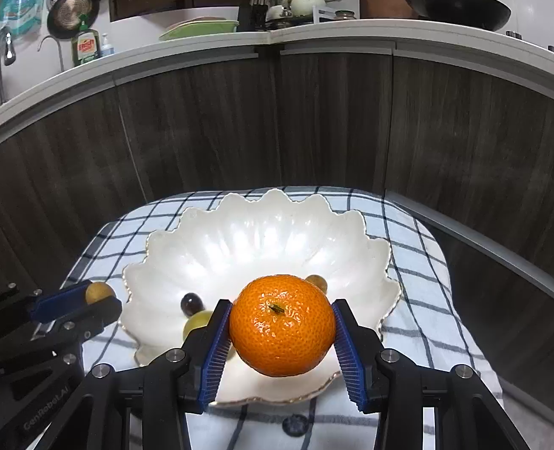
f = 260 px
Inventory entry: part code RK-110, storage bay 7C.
Q1. Identify whichever of the spot at pixel <404, 294> and the spot at pixel <120, 254> lies farther from the camera.
A1. spot at pixel <120, 254>

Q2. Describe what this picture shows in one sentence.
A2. A robot gripper holds an orange citrus fruit above a white scalloped bowl on a checked cloth, with dark kitchen cabinets and a counter behind.

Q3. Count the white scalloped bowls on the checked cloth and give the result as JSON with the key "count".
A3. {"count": 1}

Q4. Depth to the spot at pixel <462, 271>, please. Report lengths in cm. Leave out the unit.
A4. 46.8

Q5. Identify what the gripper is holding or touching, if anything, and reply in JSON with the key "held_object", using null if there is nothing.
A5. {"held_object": "orange citrus fruit"}

Q6. Depth difference? the spot at pixel <293, 189> vs. the point at <192, 304>. Report lengths in cm. Leave out the unit.
A6. 23.1

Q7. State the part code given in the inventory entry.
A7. The part code is RK-110.

Q8. distance camera the large orange mandarin at <281, 325>
Report lengths in cm. Leave out the unit.
A8. 9.3

